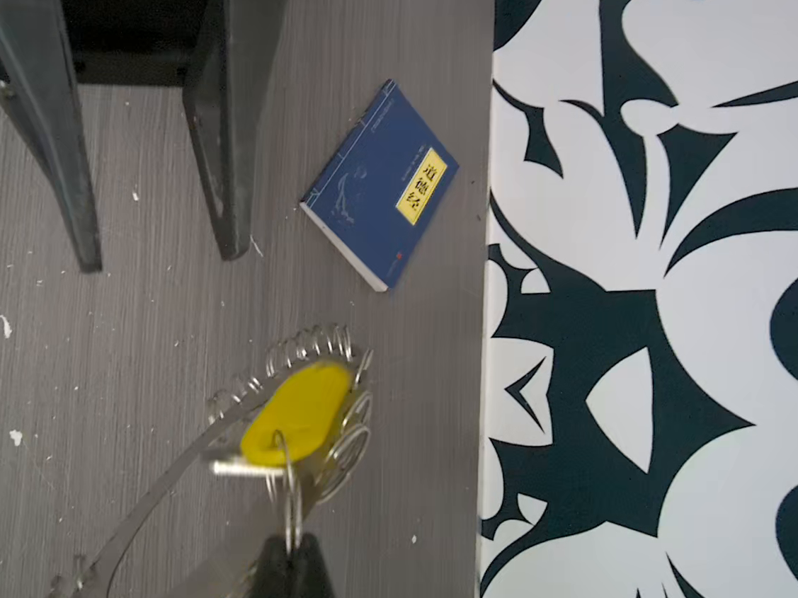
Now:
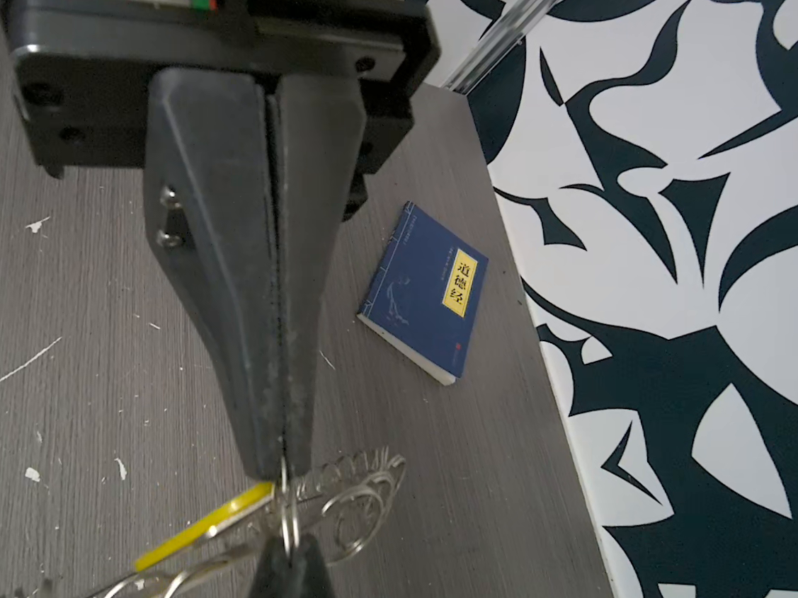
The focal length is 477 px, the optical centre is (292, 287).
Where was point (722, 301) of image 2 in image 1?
[670, 268]
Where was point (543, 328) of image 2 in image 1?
[494, 247]
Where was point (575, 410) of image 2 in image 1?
[498, 333]
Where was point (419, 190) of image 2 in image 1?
[406, 67]
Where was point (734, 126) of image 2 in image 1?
[765, 79]
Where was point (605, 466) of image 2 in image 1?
[508, 389]
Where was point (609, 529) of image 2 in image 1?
[493, 441]
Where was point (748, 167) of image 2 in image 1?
[758, 131]
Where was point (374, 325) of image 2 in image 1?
[315, 217]
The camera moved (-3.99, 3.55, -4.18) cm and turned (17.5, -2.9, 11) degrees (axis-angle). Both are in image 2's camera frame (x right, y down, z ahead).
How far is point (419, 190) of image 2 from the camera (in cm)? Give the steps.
In image 1: (406, 67)
Lens distortion: small, but non-square pixels can throw off triangulation
Depth ≈ 64.8 cm
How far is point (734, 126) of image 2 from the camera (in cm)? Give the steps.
In image 1: (765, 79)
Lens distortion: small, but non-square pixels can throw off triangulation
Depth ≈ 49.8 cm
